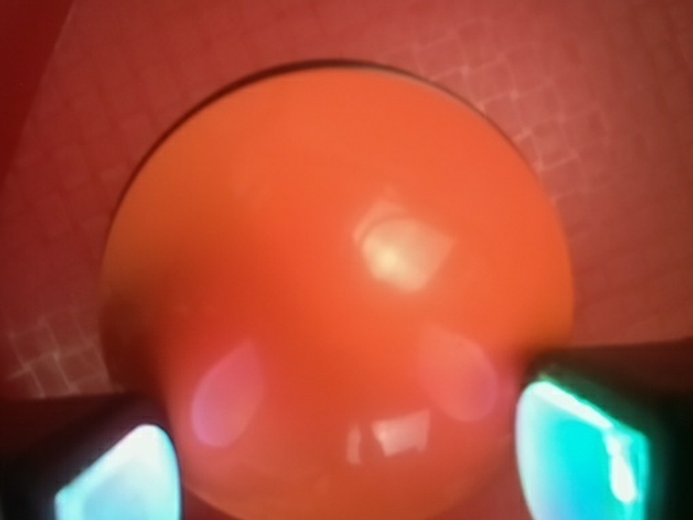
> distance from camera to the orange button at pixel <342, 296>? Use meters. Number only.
0.060
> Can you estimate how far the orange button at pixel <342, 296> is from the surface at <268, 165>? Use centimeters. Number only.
2.0
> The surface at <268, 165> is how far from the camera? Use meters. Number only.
0.059
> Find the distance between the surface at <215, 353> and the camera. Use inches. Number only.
2.4
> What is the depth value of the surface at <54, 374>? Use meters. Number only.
0.095
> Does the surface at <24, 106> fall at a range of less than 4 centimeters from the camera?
no
